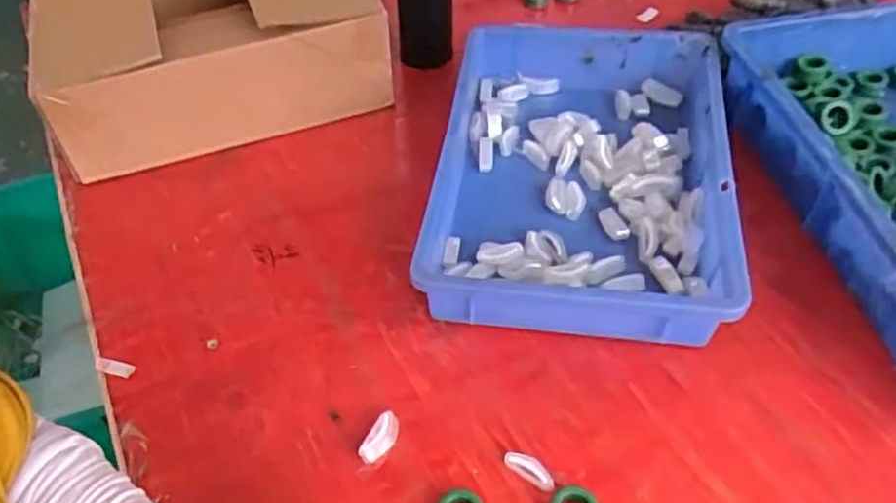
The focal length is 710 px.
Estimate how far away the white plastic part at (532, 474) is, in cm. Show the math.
Endpoints: (506, 453), (554, 488)
Real span ≈ 4.2 cm
Span in pixels = sqrt((554 - 506)^2 + (488 - 453)^2) = 59 px
Depth = focal length * real span / span in pixels = 710 * 4.2 / 59 = 50.5 cm
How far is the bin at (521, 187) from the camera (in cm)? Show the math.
Endpoints: (409, 265), (747, 265)
Real span ≈ 31.0 cm
Span in pixels = 747 - 409 = 338 px
Depth = focal length * real span / span in pixels = 710 * 31.0 / 338 = 65.1 cm
